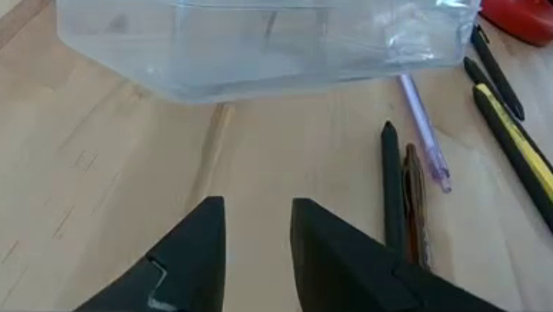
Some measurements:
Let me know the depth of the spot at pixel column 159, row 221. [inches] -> 7.2
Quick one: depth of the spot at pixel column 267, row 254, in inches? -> 7.8
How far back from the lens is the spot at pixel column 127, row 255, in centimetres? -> 16.7
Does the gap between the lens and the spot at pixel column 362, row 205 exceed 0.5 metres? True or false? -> False
